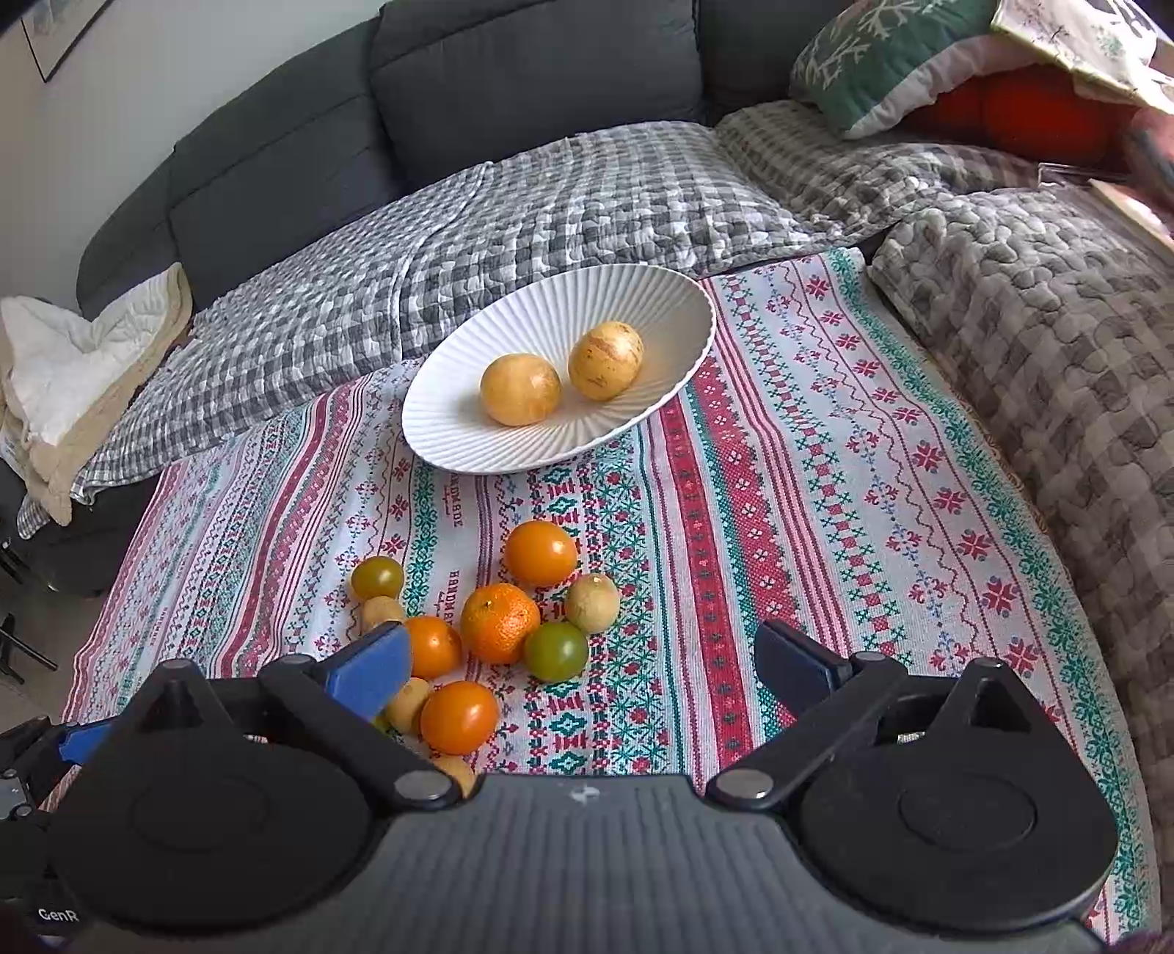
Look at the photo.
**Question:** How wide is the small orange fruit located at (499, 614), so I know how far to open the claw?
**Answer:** roughly 3.2 cm

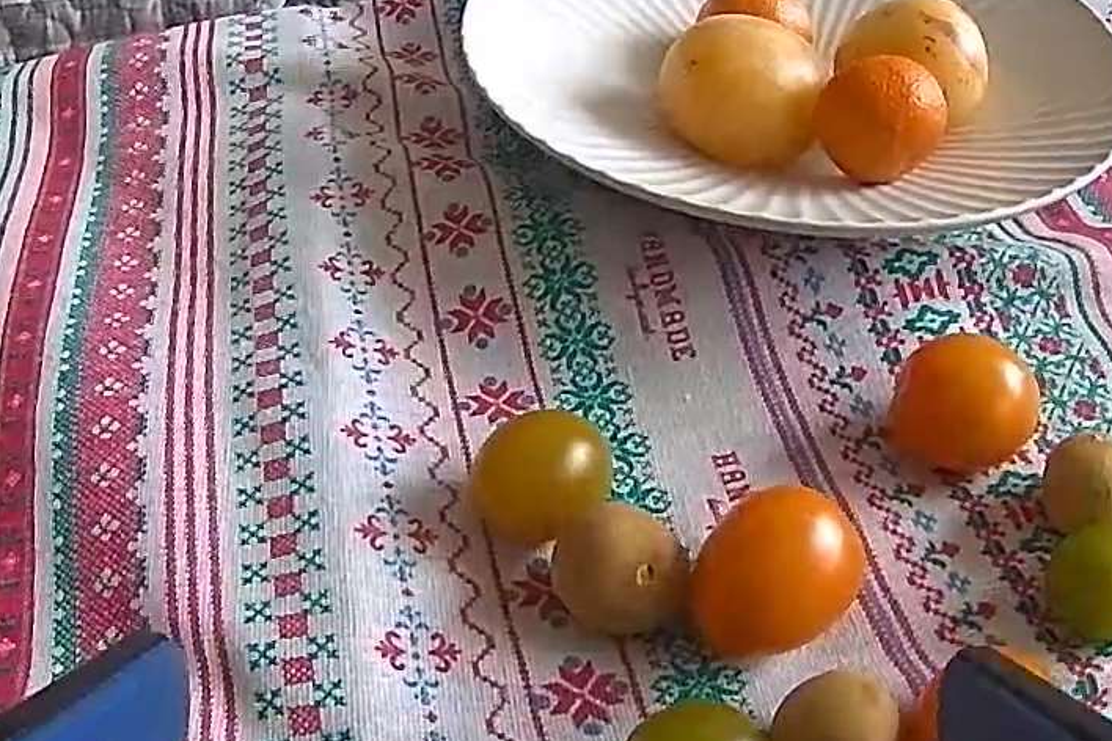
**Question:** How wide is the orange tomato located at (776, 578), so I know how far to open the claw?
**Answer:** roughly 3.8 cm

